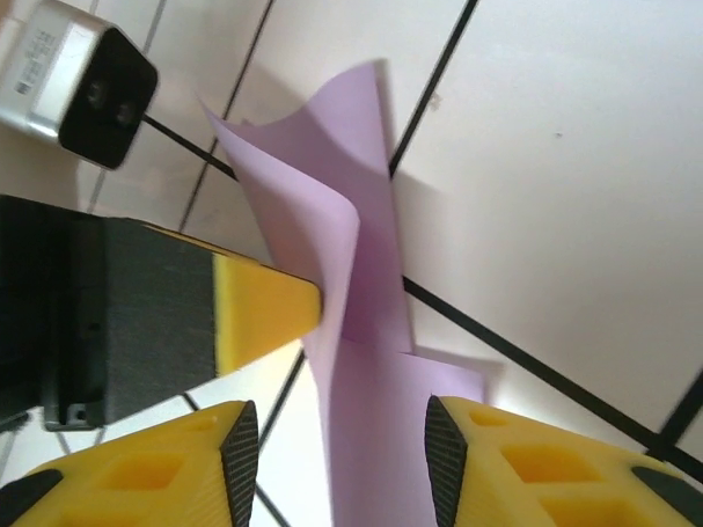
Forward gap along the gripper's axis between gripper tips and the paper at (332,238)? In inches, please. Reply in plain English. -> The forward offset of the paper at (332,238) from the gripper's fingertips along the gripper's axis is 3.2 in.
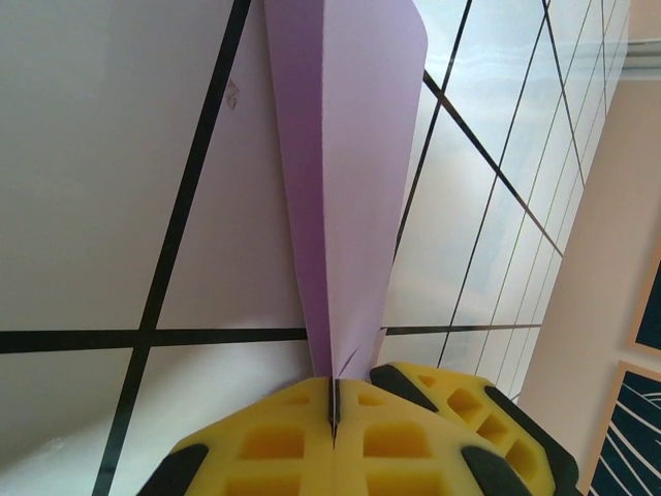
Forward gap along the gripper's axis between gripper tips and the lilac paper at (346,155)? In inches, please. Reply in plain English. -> The forward offset of the lilac paper at (346,155) from the gripper's fingertips along the gripper's axis is 2.1 in.
